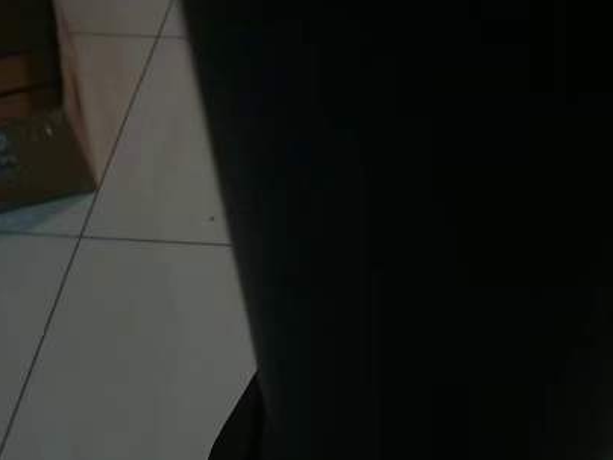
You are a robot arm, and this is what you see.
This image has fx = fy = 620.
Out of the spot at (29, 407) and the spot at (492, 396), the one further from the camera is the spot at (29, 407).
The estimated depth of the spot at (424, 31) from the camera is 0.04 m.
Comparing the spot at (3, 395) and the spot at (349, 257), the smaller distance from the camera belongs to the spot at (349, 257).
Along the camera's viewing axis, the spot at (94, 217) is 1.05 m out.
